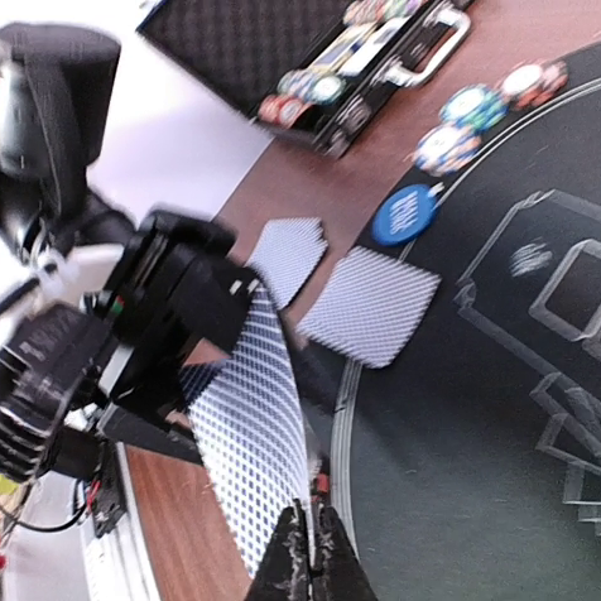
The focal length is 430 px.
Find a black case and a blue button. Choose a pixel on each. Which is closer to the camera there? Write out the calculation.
Black case: at (236, 42), depth: about 51.0 cm
Blue button: at (407, 212), depth: about 28.9 cm
Comparison: 28.9 < 51.0
Closer: blue button
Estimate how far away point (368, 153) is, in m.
0.371
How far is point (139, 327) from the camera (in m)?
0.153
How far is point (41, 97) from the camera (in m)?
0.129
